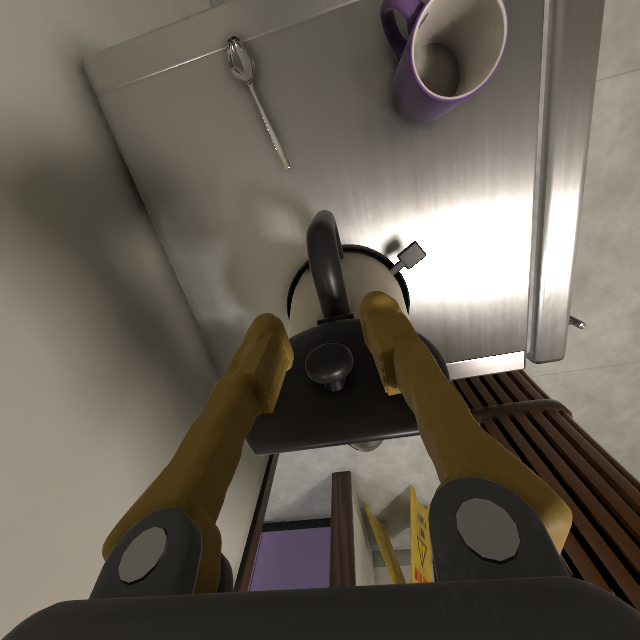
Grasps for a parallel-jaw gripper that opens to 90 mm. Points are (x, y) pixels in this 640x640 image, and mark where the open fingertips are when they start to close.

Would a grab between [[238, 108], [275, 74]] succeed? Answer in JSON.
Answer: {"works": true}

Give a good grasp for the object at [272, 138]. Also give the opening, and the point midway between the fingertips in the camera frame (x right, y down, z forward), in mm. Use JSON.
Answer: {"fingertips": [[247, 103], [267, 92]], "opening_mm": 27, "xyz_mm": [-75, -264, 336]}

